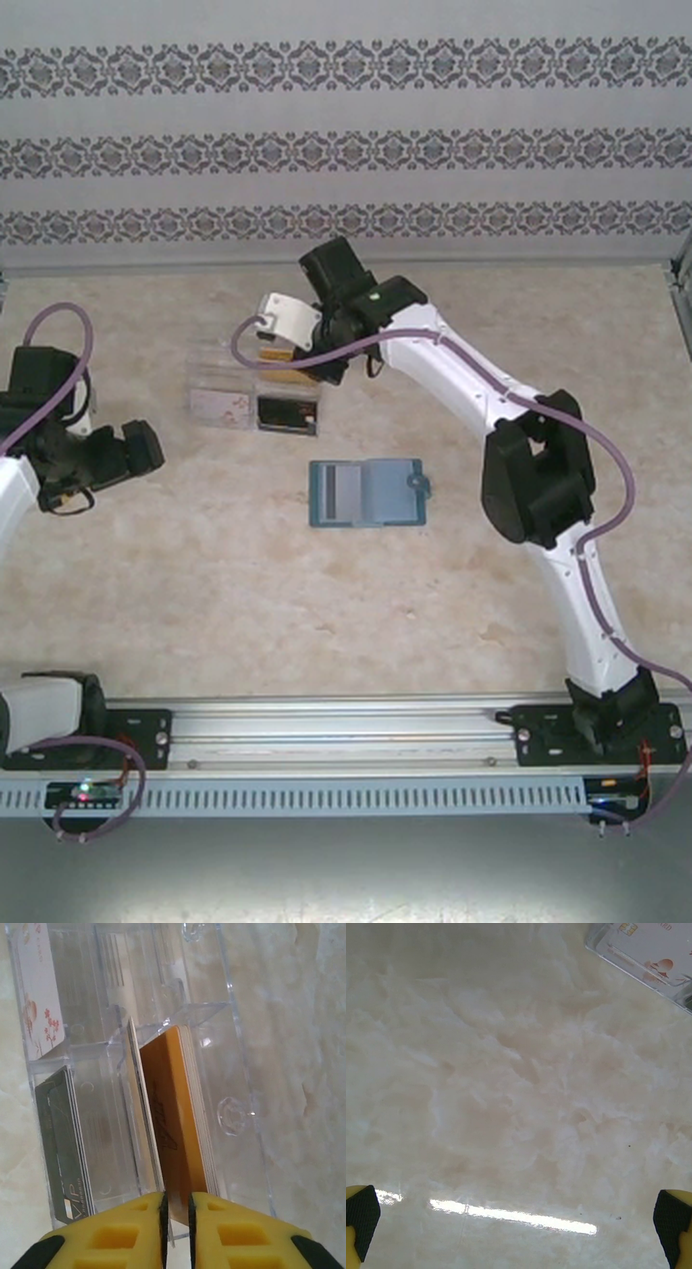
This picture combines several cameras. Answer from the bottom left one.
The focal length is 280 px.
Is the gripper going to be short of the dark card at [62, 1147] even after moving 6 inches in the direction it points?
1. No
2. Yes
1. No
Is the arm lined up on the orange card at [173, 1118], give or take 1.1 inches?
1. No
2. Yes
2. Yes
gripper to the dark card at [62, 1147]: go left or go right?
1. left
2. right
1. left
how far do I still have to push forward to be even with the orange card at [173, 1118]
1. 5 inches
2. 2 inches
3. 1 inch
3. 1 inch
